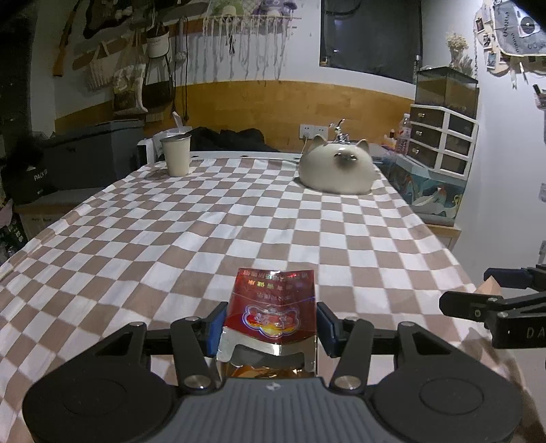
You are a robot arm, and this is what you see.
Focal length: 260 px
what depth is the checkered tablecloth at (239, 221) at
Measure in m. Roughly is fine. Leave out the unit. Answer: 0.40
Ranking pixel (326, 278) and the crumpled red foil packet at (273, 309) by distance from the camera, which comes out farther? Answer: pixel (326, 278)
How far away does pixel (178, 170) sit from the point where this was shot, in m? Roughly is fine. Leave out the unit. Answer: 0.61
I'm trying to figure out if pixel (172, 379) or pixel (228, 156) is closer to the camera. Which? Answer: pixel (172, 379)
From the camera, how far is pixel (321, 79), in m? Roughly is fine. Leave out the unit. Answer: 1.24
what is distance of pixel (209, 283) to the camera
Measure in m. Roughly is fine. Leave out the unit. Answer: 0.27
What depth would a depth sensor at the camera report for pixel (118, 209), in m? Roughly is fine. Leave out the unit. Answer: 0.44
